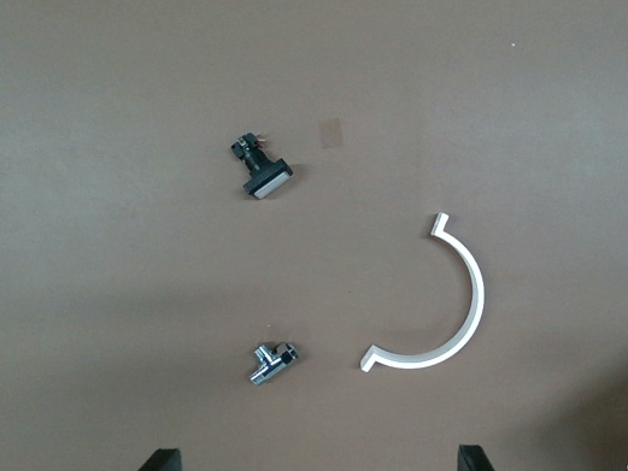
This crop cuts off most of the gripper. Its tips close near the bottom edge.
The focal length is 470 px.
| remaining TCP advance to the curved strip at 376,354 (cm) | 36 |
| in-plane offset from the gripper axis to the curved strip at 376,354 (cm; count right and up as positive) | 4, -5 |
